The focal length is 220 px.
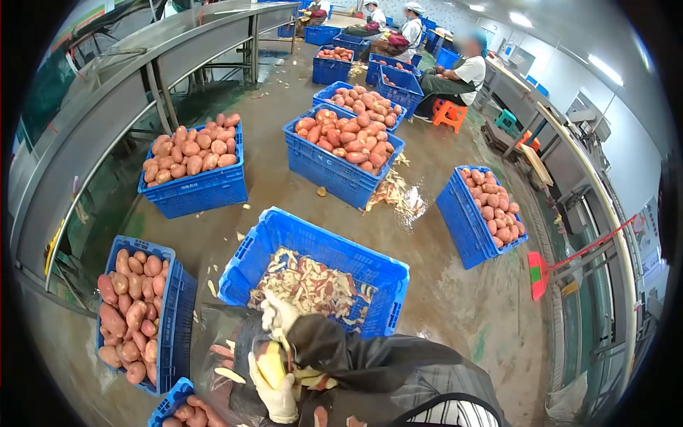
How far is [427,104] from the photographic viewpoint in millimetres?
1831

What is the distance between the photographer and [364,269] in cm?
87.7

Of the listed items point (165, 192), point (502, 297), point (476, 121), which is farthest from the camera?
point (476, 121)

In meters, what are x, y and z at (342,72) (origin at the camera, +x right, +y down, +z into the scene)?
(-0.007, -1.323, 1.815)

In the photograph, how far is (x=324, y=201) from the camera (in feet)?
3.924

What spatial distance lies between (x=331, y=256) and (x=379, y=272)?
0.692 ft

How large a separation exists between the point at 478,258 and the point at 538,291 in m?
0.752

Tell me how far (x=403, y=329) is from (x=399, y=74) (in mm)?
2345

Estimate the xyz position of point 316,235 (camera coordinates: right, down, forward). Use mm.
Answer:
(-99, 95, 801)

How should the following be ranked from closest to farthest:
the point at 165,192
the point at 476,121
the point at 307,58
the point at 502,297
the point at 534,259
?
1. the point at 165,192
2. the point at 502,297
3. the point at 534,259
4. the point at 476,121
5. the point at 307,58

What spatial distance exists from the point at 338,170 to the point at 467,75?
1579mm

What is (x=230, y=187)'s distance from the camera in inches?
37.67

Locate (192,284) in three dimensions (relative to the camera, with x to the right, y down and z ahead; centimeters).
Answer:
(-66.5, 33.2, 75.4)

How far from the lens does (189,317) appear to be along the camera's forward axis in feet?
2.260

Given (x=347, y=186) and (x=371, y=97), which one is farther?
(x=371, y=97)

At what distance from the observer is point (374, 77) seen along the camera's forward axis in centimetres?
203.5

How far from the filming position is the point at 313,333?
395mm

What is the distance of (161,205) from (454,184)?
1.610 metres

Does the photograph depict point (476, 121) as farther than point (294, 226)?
Yes

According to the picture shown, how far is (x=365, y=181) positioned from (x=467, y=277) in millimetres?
830

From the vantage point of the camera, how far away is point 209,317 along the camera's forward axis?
1.406ft

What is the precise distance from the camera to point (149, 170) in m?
0.688

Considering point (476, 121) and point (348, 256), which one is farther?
point (476, 121)
